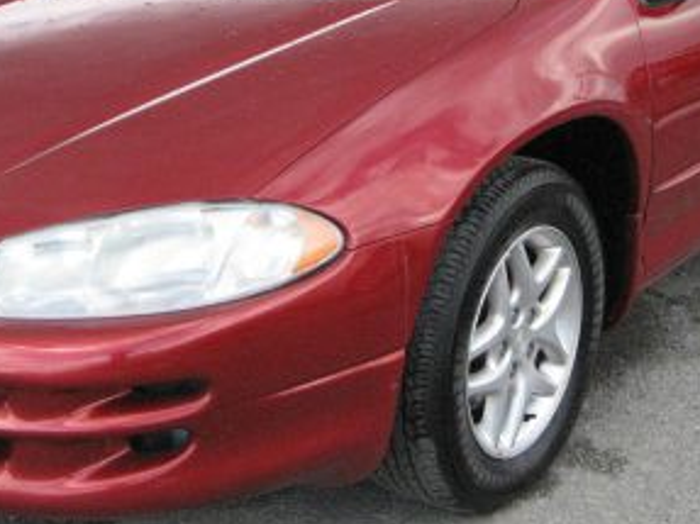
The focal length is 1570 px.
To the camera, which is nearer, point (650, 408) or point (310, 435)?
point (310, 435)

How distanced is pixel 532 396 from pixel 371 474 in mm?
452

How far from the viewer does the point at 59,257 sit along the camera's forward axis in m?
2.53

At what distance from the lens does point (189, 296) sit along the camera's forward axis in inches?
98.7

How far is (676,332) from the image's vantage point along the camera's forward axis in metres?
4.00

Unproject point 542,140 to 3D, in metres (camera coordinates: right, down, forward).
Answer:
(0.39, -0.25, 3.18)

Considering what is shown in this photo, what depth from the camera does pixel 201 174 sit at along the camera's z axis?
2.61 m

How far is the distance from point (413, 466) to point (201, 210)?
69cm

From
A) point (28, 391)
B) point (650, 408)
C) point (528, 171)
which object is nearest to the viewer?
point (28, 391)

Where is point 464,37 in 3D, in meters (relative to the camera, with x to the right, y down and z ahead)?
(0.22, -0.43, 2.99)

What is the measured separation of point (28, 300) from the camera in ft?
8.18

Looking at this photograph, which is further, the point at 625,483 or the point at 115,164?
the point at 625,483

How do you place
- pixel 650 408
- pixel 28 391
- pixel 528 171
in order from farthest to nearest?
pixel 650 408 > pixel 528 171 > pixel 28 391

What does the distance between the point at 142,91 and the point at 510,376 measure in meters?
0.91

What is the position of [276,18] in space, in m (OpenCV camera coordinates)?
(-0.15, -0.48, 3.11)

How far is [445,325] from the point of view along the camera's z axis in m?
2.79

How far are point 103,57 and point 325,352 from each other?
798mm

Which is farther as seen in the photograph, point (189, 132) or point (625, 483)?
point (625, 483)

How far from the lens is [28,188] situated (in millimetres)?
2622

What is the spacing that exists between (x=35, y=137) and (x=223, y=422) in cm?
62

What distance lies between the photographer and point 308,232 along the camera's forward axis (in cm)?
258

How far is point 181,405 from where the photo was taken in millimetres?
2522

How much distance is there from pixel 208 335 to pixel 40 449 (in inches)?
13.0
